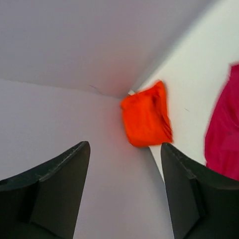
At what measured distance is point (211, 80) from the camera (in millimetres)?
526

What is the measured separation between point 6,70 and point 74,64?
179mm

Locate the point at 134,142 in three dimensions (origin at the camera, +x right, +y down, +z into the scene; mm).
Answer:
(54, 79, 680)

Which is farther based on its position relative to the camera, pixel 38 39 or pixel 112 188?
pixel 112 188

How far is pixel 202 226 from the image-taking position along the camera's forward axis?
0.220ft

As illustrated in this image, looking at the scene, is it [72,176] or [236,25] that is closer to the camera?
[72,176]

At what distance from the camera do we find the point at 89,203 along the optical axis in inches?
19.10

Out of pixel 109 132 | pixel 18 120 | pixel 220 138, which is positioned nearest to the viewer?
pixel 220 138

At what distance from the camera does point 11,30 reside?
0.459 m

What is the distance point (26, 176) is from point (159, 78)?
25.58 inches

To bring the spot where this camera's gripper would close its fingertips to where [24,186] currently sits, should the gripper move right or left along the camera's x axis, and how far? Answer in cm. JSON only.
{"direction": "left", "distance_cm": 3.6}

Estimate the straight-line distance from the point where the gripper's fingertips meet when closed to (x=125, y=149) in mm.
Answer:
523

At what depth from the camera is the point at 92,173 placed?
1.770 ft

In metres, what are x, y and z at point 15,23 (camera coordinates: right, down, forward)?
(-0.231, -0.214, 0.448)

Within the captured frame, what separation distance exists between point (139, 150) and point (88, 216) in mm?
302

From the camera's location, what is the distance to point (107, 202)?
1.687 feet

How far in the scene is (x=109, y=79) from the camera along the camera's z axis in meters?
0.696

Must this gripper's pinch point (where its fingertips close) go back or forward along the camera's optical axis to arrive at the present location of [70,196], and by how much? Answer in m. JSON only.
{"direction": "back", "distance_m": 0.041}

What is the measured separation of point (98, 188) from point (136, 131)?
233mm

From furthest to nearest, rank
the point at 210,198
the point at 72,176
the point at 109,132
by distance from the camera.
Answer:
1. the point at 109,132
2. the point at 72,176
3. the point at 210,198

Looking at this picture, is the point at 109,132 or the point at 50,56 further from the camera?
the point at 109,132

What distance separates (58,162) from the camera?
103 millimetres

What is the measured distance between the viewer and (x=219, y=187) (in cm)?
5.8

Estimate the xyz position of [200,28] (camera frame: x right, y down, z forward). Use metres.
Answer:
(0.241, -0.273, 0.569)

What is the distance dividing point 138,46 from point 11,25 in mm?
337

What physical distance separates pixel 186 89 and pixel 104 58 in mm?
271

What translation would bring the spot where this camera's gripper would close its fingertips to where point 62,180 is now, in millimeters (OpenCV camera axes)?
(-32, 11, -52)
